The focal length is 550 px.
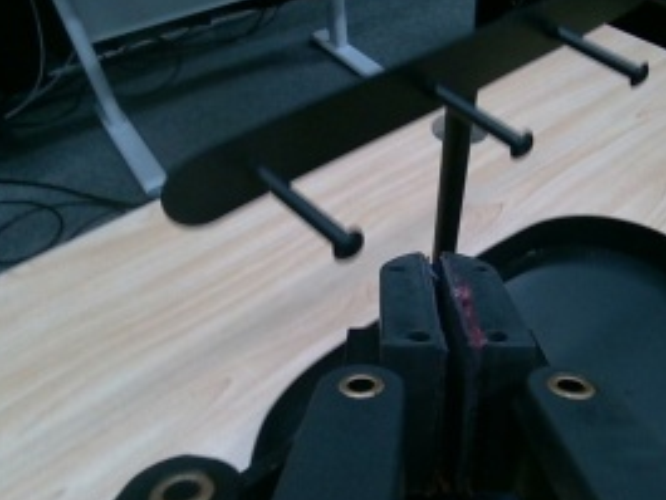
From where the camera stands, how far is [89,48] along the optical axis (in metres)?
1.428

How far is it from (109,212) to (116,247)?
1075 mm

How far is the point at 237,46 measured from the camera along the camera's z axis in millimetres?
1913

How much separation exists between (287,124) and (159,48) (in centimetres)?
198.5

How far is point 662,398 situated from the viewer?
283mm

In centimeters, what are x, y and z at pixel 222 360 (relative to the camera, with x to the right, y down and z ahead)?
(-6.6, 6.7, 33.2)

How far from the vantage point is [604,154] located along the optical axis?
0.427m

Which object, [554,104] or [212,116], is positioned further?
[212,116]

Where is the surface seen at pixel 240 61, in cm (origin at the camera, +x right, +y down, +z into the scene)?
(-30.1, -61.8, 184.4)

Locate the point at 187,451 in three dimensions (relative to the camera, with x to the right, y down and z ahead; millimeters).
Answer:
(-77, 108, 295)

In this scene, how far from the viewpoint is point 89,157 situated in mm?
1553

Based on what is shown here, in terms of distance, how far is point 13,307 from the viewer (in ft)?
1.225

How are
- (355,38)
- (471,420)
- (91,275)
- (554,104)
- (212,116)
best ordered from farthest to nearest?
(355,38) > (212,116) > (554,104) > (91,275) > (471,420)

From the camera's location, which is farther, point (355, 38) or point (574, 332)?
point (355, 38)

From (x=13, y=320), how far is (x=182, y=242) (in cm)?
11.5

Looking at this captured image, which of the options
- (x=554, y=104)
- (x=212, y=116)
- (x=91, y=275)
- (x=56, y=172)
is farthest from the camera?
(x=212, y=116)

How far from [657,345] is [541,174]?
0.163 metres

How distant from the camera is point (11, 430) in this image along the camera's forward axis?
31.3 cm

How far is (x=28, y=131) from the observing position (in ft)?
5.414

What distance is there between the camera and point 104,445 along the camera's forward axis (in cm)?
30.3

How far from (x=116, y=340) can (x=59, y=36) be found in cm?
166.1
